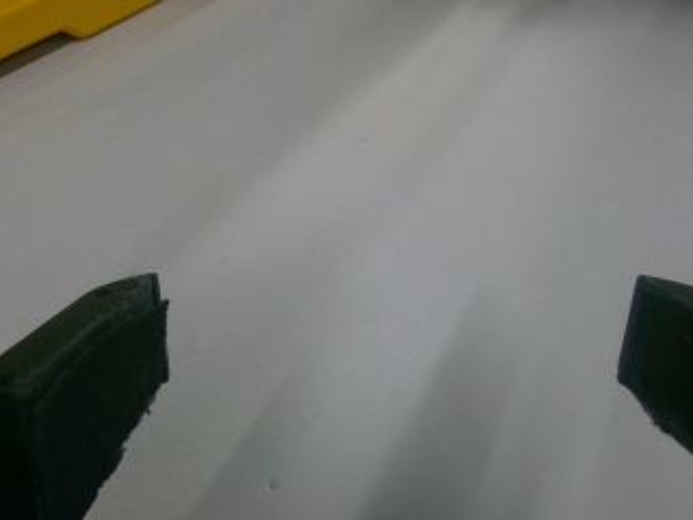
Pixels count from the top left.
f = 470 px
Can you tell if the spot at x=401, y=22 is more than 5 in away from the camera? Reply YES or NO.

YES

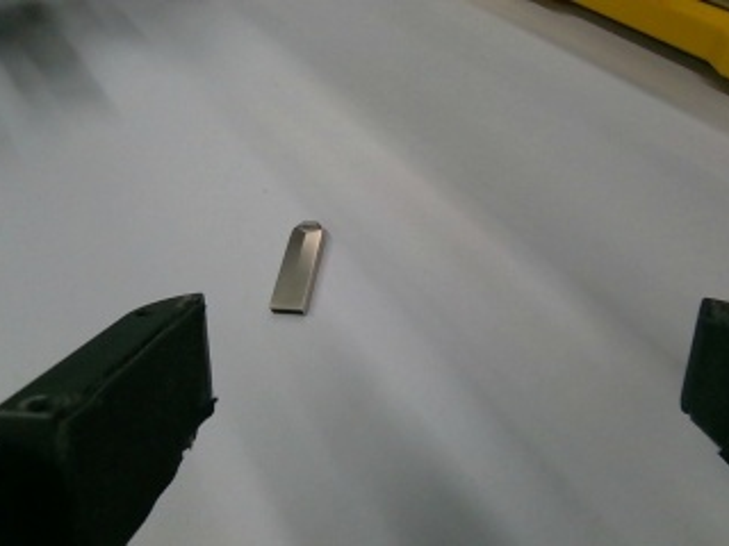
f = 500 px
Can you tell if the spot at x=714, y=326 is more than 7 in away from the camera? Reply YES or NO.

NO

